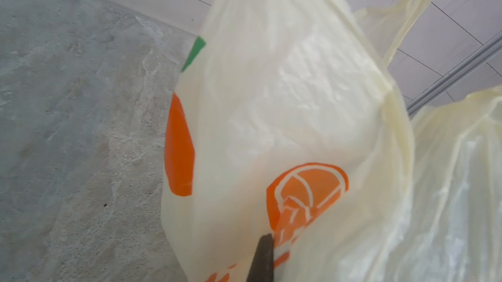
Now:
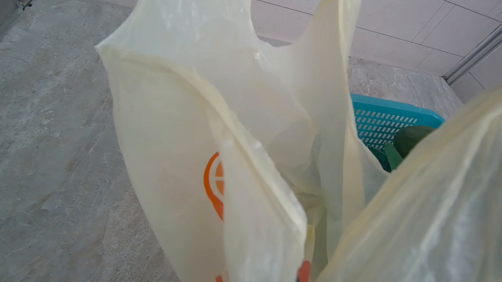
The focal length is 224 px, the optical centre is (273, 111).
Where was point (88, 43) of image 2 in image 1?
[62, 30]
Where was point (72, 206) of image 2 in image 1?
[20, 193]
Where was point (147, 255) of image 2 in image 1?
[97, 251]
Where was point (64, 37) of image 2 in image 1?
[35, 19]
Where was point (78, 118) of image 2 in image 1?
[39, 104]
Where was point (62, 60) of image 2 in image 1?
[29, 42]
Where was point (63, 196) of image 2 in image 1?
[11, 182]
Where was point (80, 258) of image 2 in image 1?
[22, 248]
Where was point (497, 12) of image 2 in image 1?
[439, 67]
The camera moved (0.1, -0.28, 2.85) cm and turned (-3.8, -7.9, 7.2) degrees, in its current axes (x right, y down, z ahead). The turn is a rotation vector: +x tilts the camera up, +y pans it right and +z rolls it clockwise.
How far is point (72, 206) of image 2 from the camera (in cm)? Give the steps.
In image 1: (20, 193)
Lens distortion: small, but non-square pixels can throw off triangulation
Estimated depth ≈ 24.4 cm
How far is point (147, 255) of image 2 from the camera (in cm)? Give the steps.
In image 1: (97, 251)
Lens distortion: small, but non-square pixels can throw off triangulation
Estimated depth ≈ 24.0 cm
